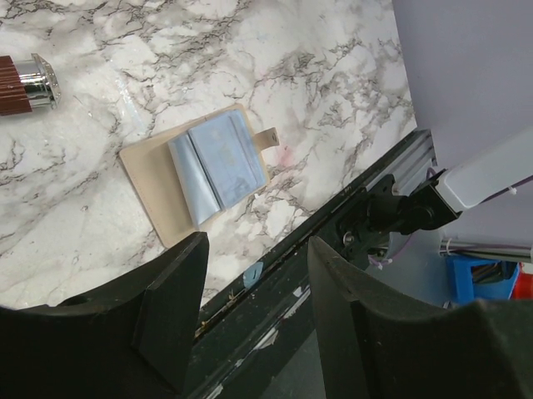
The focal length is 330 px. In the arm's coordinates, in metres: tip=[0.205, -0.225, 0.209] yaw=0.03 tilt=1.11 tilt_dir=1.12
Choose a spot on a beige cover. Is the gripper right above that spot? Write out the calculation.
Beige cover: pixel (146, 160)
Where the gripper would land: (114, 231)
Error right in the image ≈ 0.027 m
Error up in the image ≈ 0.067 m
Image right, in the arm's axes = (cos(yaw), sin(yaw)) = (cos(0.03), sin(0.03)) = (1.000, 0.030)
Image up, in the arm's axes = (-sin(yaw), cos(yaw)) = (-0.030, 1.000)
Move = error right * image right + error up * image up = 0.027 * (1.000, 0.030) + 0.067 * (-0.030, 1.000) = (0.025, 0.068) m
Goal = tip + move = (0.205, -0.225) + (0.025, 0.068) = (0.230, -0.157) m
Distance to move = sqrt(0.025^2 + 0.068^2) = 0.072 m
Lined up (within 0.02 m)? 0.072 >= 0.02, so no
